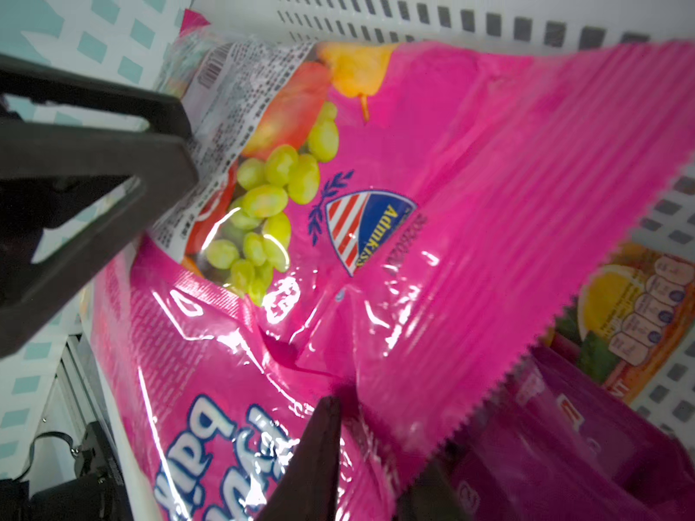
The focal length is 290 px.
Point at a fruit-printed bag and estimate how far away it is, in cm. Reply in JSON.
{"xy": [355, 266], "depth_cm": 8.8}
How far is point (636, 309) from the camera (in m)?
0.137
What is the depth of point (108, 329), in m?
0.140
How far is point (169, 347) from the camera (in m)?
0.118
